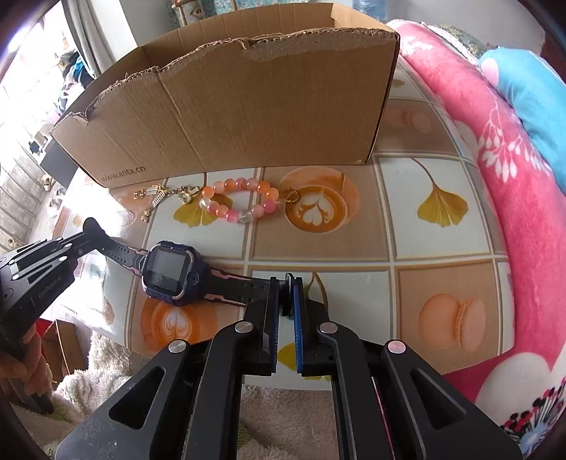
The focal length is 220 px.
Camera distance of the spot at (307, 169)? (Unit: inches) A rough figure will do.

6

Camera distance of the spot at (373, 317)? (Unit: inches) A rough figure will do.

5

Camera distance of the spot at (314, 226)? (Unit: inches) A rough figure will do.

6

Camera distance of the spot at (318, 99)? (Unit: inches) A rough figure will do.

4

